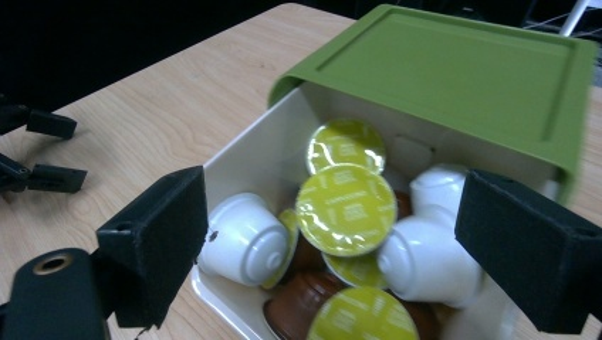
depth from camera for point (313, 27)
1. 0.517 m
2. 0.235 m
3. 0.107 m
1.
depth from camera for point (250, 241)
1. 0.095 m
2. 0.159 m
2.
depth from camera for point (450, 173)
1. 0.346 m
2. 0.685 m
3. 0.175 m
3.
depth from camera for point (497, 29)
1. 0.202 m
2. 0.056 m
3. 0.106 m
1.
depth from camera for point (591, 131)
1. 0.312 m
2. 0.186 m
1.
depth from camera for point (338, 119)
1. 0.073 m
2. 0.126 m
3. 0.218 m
3.
